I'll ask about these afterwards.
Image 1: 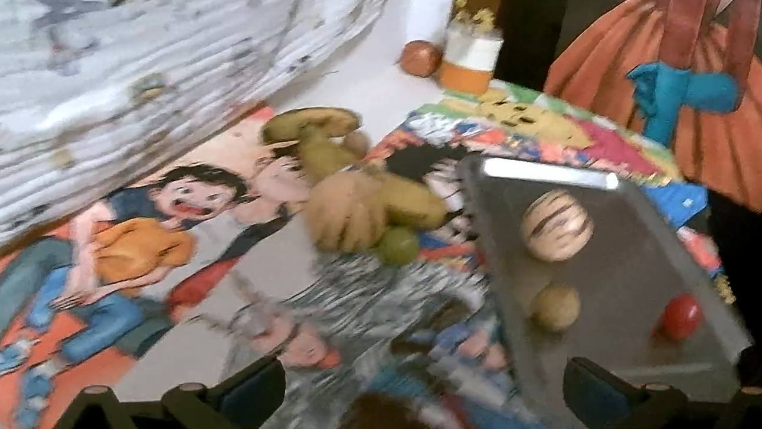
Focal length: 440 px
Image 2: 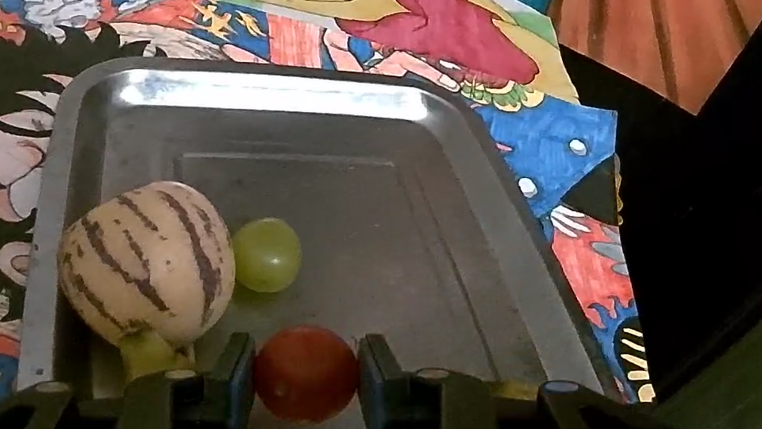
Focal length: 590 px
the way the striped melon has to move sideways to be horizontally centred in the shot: right.
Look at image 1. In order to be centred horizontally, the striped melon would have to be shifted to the left.
